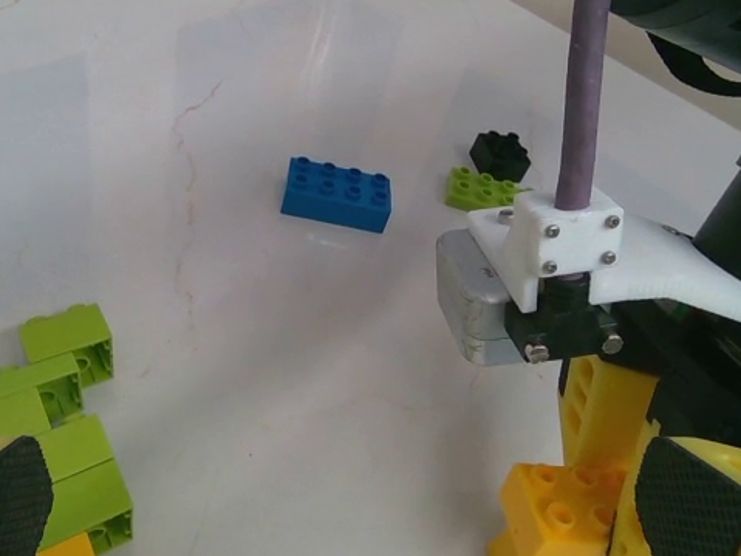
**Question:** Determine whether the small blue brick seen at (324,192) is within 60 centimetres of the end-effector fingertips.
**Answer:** Yes.

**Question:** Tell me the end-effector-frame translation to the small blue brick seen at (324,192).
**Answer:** Left 0.9 centimetres; down 5.6 centimetres; forward 26.4 centimetres.

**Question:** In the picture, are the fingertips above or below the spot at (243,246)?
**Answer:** Below.

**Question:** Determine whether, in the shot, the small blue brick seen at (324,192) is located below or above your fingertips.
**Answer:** Above.

